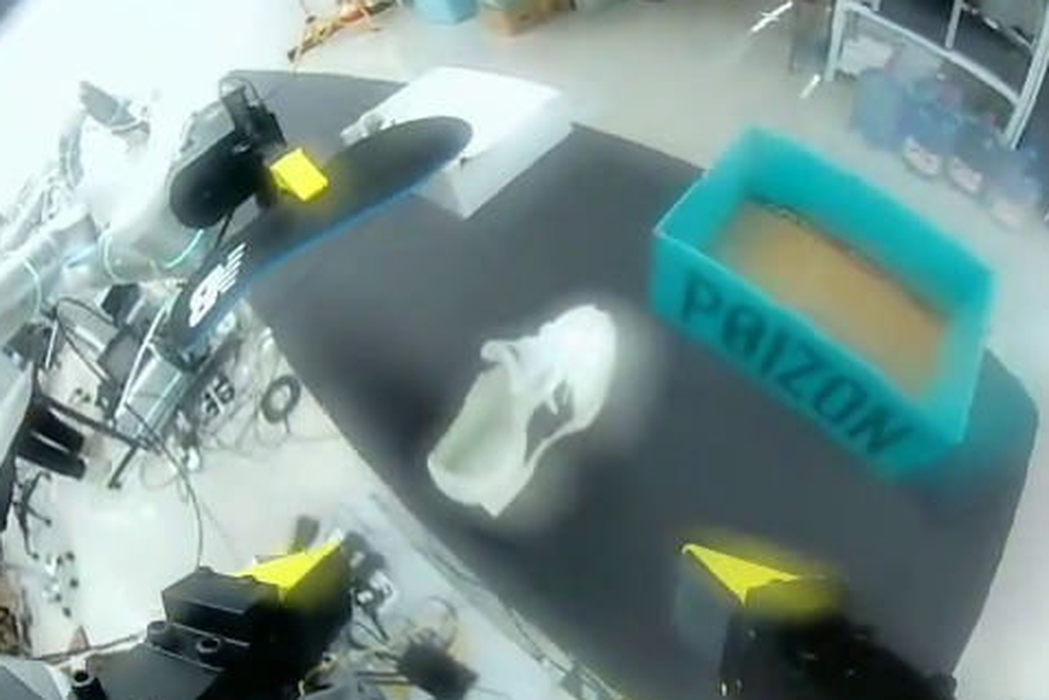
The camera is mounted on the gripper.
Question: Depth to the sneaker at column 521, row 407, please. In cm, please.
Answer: roughly 47.7 centimeters

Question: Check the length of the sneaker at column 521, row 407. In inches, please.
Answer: roughly 10.6 inches

